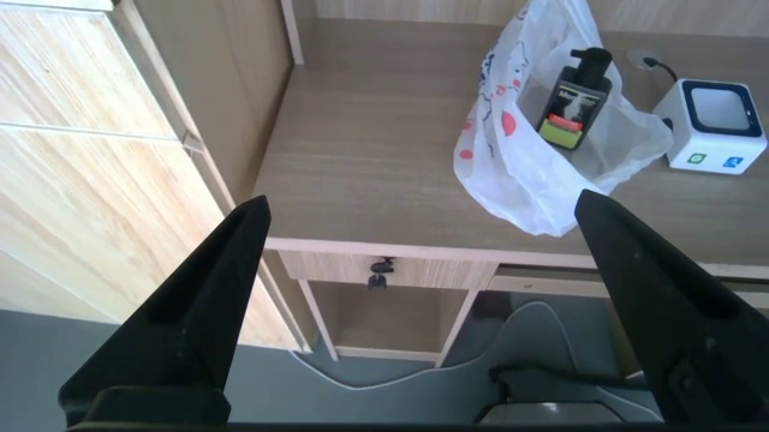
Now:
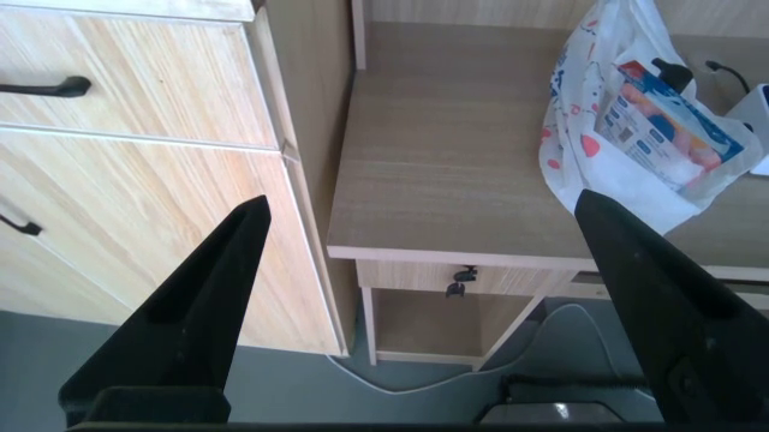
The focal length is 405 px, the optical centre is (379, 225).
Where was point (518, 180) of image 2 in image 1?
[439, 173]
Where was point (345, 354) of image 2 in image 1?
[307, 350]
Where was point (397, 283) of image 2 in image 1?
[325, 275]
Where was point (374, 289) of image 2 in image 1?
[312, 282]
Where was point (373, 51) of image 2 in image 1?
[314, 46]
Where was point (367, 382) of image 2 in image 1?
[330, 378]
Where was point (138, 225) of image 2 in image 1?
[69, 216]
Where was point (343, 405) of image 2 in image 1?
[303, 400]
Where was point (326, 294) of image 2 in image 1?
[268, 287]
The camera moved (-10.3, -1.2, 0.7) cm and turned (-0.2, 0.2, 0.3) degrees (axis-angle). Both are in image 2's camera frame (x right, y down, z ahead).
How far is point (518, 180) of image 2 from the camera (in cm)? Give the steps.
Match in image 1: (439, 173)
Lens distortion: small
Corrected for the turn = (439, 173) rotated by (0.2, -0.2, -0.3) degrees = (437, 171)
Disparity in x = 437 - 518 = -81 px
Pixels from centre = 437 - 379 = 58 px
Depth = (focal length * move right - pixels from centre * move ahead) / disparity = (405 * (-10.3) - 58 * 0.7) / (-81) = (-4171.5 - 40.6) / (-81) = -4212.1 / (-81) = 52.0 cm
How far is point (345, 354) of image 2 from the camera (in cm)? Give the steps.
Match in image 1: (307, 350)
Lens distortion: small
Corrected for the turn = (307, 350) rotated by (0.2, -0.2, -0.3) degrees = (306, 349)
Disparity in x = 306 - 345 = -39 px
Pixels from centre = 306 - 379 = -73 px
Depth = (focal length * move right - pixels from centre * move ahead) / disparity = (405 * (-10.3) - (-73) * 0.7) / (-39) = (-4171.5 - (-51.1)) / (-39) = -4120.4 / (-39) = 105.7 cm
